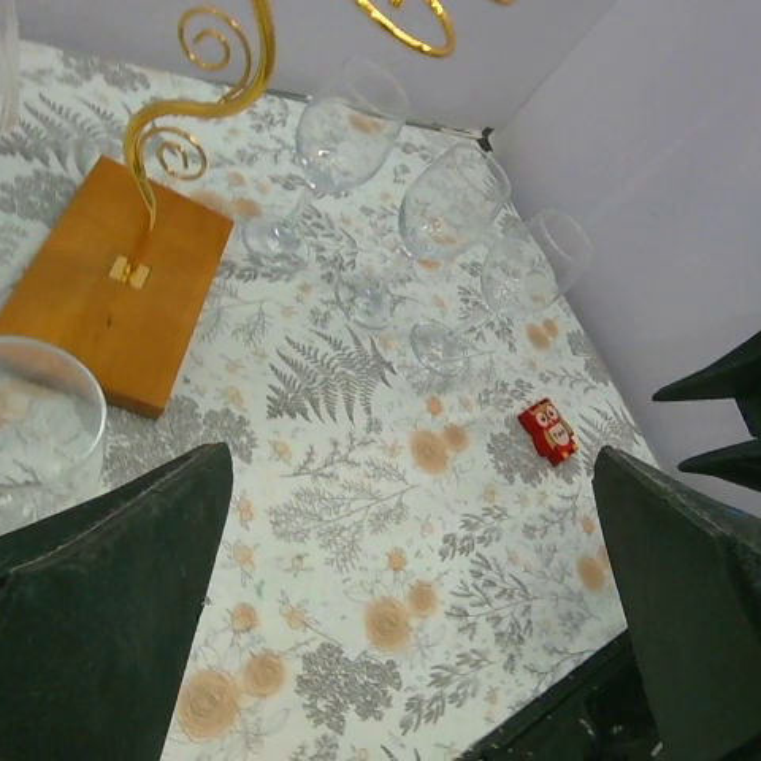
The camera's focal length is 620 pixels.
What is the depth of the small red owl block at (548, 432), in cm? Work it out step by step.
True size ≈ 6.8 cm
Edges: (531, 408), (567, 458)
Size in pixels = sqrt((567 - 531)^2 + (458 - 408)^2) = 62 px
Depth = focal length * true size / size in pixels = 620 * 6.8 / 62 = 68.0 cm
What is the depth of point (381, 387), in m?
0.60
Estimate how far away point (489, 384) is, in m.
0.70
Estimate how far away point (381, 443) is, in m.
0.57
